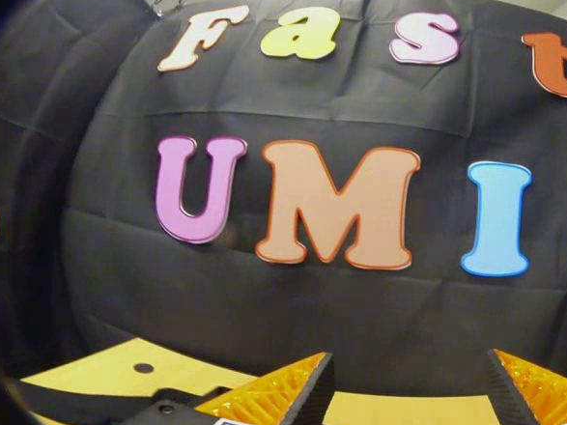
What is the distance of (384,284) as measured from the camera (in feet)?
2.225

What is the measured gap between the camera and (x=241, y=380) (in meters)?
0.666

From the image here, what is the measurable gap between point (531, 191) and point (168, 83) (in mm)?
1150

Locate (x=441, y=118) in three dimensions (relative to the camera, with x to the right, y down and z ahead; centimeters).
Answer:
(37.3, -27.8, 69.2)

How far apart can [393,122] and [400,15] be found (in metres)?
0.478

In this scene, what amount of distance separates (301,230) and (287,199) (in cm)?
9.1

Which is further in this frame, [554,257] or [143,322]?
[143,322]

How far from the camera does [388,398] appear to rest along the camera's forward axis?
1.971 ft

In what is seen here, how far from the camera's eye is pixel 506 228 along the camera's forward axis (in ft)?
1.988

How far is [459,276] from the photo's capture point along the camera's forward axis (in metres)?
0.628

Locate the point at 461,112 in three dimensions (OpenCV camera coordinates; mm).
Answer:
(424, -303, 681)

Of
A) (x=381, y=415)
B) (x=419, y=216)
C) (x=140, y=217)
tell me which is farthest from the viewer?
(x=140, y=217)

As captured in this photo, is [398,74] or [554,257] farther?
[398,74]

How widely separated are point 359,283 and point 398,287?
90mm

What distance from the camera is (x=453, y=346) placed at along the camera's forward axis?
0.606m

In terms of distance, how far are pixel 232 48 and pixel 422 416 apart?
1257mm

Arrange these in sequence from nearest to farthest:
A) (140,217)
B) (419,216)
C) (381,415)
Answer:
1. (381,415)
2. (419,216)
3. (140,217)

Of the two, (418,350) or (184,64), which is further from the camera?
(184,64)

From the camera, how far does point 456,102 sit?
68.8 centimetres

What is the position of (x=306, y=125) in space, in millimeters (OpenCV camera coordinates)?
(48, -252, 793)

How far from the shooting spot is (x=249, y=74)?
87.2cm

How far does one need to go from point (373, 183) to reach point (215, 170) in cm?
41.5

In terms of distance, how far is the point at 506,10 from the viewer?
2.317ft
